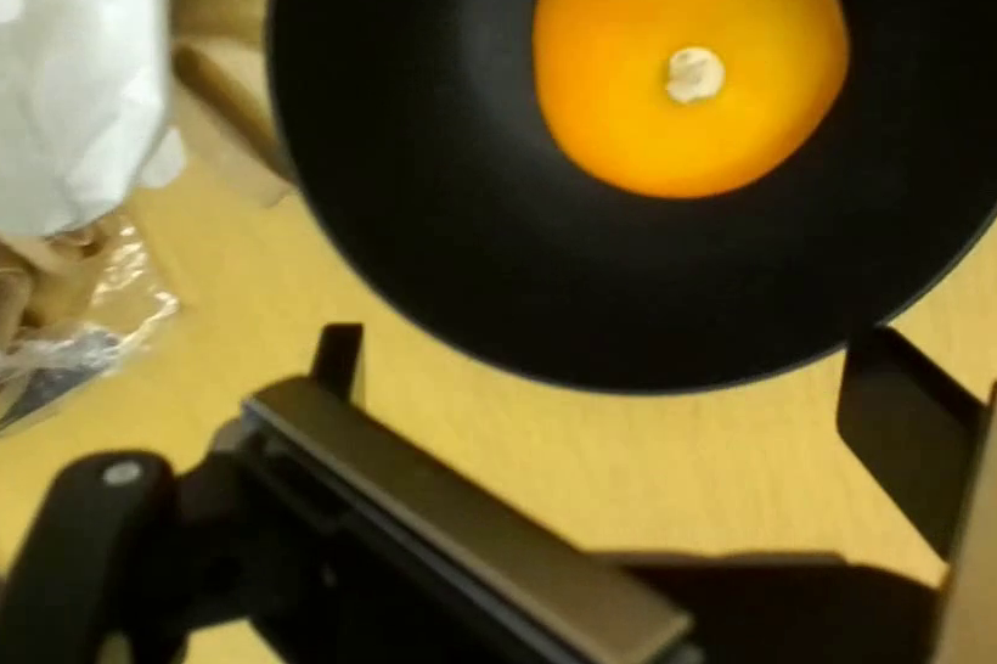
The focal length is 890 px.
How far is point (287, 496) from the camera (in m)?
0.103
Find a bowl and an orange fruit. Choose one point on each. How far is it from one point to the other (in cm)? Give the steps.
Bowl: pixel (604, 288), depth ~ 27.1 cm
Orange fruit: pixel (691, 41), depth ~ 20.1 cm
Offset in the image plane ~ 6.1 cm
Depth offset = 27.1 - 20.1 = 7.0 cm
Total distance = sqrt(offset in the image plane**2 + depth offset**2) = sqrt(6.1**2 + 7.0**2) = 9.3 cm
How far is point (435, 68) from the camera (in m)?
0.262
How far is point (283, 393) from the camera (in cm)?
11.9
